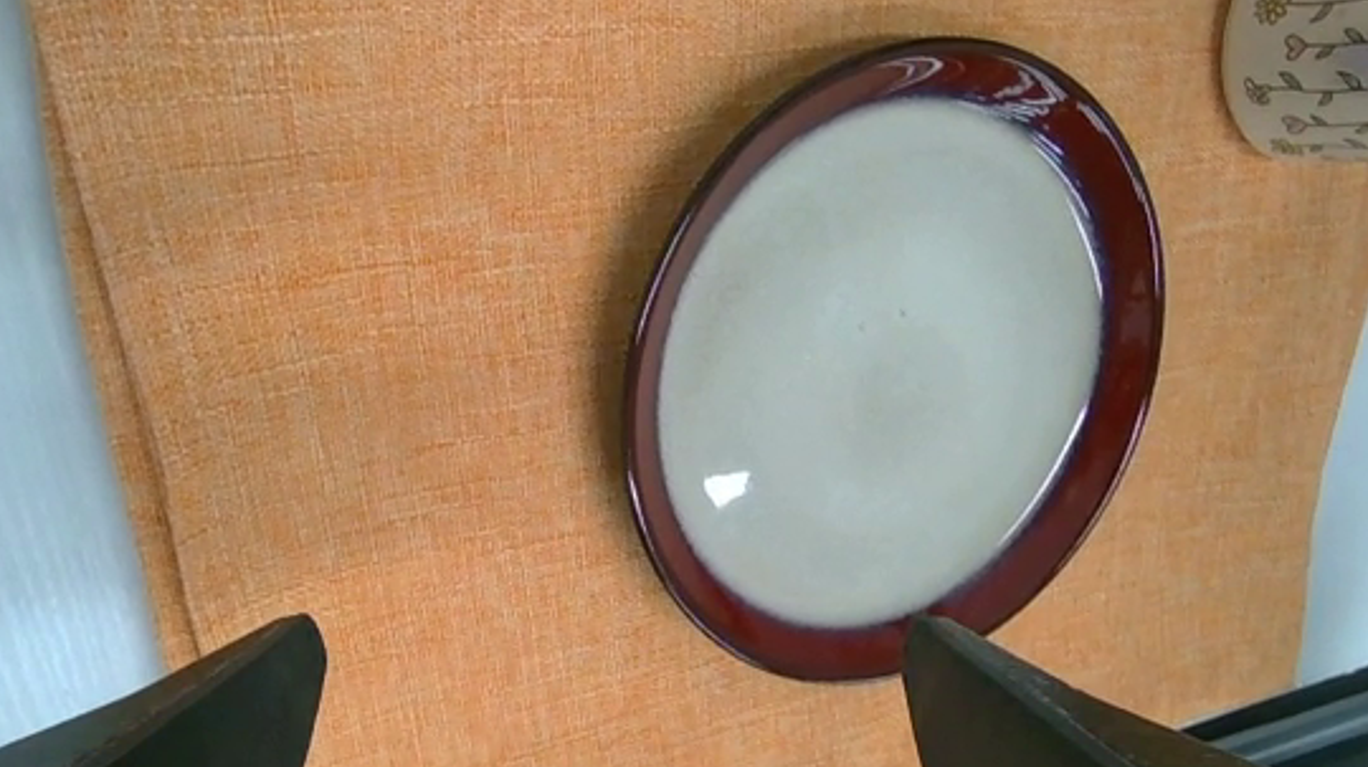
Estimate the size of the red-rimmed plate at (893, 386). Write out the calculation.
Actual size: about 19.8 cm
Edge pixels: (789, 673), (999, 44)
Size in the image = sqrt((999 - 789)^2 + (673 - 44)^2) = 663 px
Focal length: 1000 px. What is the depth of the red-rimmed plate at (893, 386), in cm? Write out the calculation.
Depth = focal length * actual size / size in the image = 1000 * 19.8 / 663 = 29.9 cm
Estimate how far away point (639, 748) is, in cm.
33.5
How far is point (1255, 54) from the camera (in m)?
0.32
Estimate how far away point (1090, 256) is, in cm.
33.2
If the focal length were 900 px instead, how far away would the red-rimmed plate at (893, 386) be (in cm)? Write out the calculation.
Depth = focal length * actual size / size in the image = 900 * 19.8 / 663 = 26.9 cm
